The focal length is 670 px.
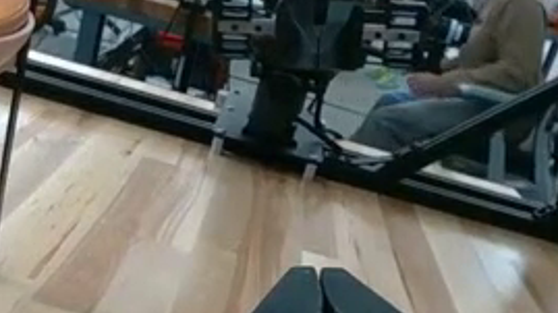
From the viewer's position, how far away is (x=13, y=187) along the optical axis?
21.05 inches

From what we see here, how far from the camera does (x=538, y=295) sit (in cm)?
63.3

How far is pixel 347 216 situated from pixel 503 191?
0.865ft

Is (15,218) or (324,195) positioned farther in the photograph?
(324,195)

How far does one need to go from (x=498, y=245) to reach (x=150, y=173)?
1.246ft

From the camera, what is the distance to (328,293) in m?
0.092

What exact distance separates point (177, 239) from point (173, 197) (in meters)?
0.078

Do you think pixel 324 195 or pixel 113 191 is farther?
pixel 324 195

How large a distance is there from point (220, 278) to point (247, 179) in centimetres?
22.0

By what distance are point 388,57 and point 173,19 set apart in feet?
4.178

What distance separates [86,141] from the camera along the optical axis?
2.197 ft

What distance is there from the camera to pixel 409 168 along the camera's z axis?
30.49 inches

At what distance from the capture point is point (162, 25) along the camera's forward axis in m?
1.798

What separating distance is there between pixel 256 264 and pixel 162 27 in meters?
1.373

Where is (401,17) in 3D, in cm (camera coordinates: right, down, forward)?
(10.8, -12.3, 60.2)

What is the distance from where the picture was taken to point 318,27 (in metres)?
0.569

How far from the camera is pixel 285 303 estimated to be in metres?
0.088

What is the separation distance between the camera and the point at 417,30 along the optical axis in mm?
608

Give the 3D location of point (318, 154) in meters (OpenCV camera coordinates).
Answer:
(0.045, -0.002, 0.776)

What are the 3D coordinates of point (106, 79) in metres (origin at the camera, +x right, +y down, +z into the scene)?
(-0.217, -0.096, 0.843)

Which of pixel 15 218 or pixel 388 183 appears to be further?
pixel 388 183

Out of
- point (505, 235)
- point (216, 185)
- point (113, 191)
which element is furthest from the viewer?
point (505, 235)

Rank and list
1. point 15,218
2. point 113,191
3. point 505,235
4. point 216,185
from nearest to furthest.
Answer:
point 15,218 → point 113,191 → point 216,185 → point 505,235
